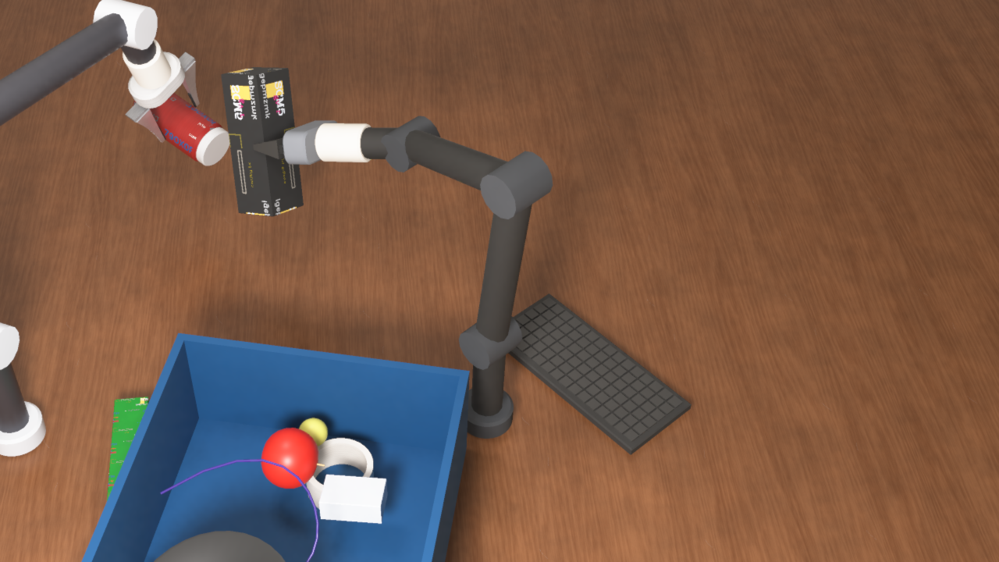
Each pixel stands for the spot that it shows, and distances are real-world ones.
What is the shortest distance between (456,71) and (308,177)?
1.346 ft

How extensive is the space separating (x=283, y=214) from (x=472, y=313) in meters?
0.388

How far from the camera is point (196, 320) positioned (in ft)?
6.546

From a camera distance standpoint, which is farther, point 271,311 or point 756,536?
point 271,311

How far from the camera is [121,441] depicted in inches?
70.04

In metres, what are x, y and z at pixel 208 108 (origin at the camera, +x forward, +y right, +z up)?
(2.366, -0.534, 0.316)

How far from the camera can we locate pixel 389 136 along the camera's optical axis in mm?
1810

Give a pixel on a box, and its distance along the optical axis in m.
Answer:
(257, 123), 1.884 m

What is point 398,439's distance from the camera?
6.001ft

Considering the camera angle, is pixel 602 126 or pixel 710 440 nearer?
pixel 710 440

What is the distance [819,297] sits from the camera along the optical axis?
6.853ft

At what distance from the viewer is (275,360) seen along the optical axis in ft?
5.717

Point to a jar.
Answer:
[191, 130]

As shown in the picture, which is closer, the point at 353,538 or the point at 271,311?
the point at 353,538

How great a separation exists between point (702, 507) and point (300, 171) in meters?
0.932

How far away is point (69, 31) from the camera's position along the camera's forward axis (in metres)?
2.518

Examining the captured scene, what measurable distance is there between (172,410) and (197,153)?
1.512ft

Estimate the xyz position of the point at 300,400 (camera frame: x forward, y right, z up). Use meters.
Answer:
(1.797, -0.277, -0.167)

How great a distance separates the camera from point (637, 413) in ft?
6.170
